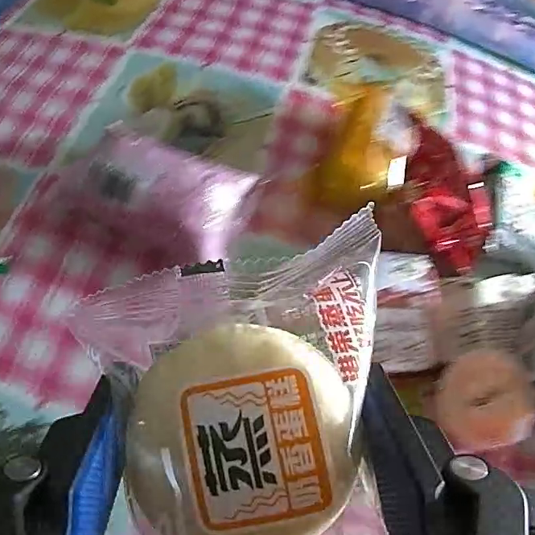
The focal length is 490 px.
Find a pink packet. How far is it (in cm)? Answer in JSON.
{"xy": [177, 201], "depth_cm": 24.0}
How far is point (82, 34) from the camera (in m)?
0.353
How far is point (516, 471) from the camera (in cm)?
21.6
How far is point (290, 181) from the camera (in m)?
0.296
